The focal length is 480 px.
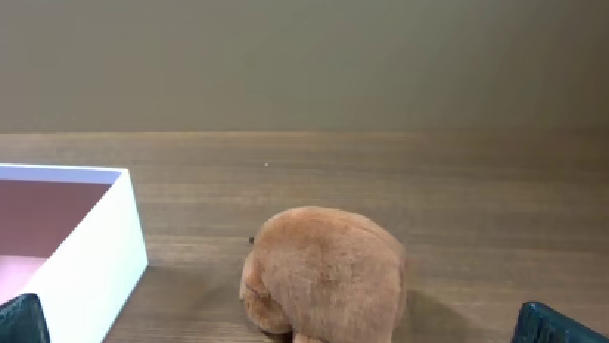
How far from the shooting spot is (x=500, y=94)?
1.993 ft

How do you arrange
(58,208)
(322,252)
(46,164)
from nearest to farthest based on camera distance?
(322,252) → (58,208) → (46,164)

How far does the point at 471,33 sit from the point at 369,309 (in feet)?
1.335

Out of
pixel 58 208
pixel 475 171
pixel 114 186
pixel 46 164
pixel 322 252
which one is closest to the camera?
pixel 322 252

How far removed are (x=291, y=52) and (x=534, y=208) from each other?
0.323 metres

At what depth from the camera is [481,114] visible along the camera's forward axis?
621 millimetres

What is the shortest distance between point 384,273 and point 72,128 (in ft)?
1.748

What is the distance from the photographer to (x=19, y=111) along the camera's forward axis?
64.1cm

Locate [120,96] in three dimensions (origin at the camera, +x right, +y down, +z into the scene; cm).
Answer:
(-24.7, -10.1, 62.7)

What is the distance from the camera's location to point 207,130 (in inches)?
25.42

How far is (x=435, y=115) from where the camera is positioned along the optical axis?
2.049 feet

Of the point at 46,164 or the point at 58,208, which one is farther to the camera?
the point at 46,164

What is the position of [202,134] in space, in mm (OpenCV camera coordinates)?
(-136, -50, 634)

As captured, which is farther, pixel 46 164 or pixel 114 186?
pixel 46 164

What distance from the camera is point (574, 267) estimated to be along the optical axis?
39.3 centimetres

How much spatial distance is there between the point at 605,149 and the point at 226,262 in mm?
464

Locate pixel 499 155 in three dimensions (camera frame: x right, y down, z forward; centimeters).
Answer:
(22.6, -2.0, 56.6)

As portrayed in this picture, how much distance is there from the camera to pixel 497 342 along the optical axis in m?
0.329

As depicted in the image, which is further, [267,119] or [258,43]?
[267,119]

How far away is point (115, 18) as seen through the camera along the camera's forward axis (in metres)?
0.575

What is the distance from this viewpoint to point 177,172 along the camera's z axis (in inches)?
21.40

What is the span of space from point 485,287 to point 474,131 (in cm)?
29.9

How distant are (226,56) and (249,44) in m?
0.034
